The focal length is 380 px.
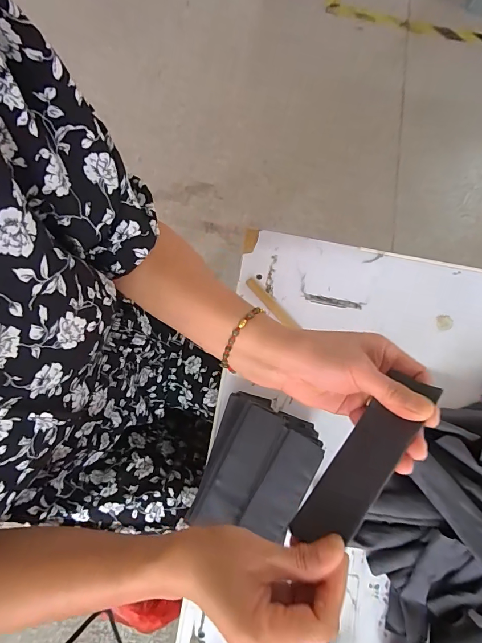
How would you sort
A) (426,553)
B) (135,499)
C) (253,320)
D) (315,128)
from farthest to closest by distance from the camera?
(315,128) > (135,499) > (426,553) > (253,320)

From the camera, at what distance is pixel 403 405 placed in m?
0.284

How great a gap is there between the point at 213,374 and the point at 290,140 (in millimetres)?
1411

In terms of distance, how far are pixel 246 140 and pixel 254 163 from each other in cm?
13.9

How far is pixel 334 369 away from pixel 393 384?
0.150ft

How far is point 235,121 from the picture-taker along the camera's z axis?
169.5 centimetres

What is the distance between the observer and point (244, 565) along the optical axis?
24.5cm

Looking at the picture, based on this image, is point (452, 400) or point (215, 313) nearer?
point (215, 313)

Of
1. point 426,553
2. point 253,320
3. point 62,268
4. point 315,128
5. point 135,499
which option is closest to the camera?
point 62,268

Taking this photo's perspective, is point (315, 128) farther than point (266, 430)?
Yes

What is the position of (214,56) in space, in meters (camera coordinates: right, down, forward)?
(-0.122, -1.203, 1.735)

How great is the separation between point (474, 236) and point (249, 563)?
160.0 cm

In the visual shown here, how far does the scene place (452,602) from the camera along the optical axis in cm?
43.6

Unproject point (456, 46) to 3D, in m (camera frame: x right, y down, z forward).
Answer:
(0.933, -1.190, 1.685)

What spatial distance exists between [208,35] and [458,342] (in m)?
1.841

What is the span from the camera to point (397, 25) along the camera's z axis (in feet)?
5.798

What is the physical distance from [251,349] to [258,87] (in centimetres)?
181.2

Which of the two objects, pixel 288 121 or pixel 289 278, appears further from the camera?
pixel 288 121

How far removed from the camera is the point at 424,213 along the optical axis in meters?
1.509

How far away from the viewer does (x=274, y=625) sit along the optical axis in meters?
0.222

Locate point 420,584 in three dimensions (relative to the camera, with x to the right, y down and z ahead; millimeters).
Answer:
(207, 306, 433)

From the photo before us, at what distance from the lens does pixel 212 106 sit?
1701 mm

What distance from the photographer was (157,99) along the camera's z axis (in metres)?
1.650
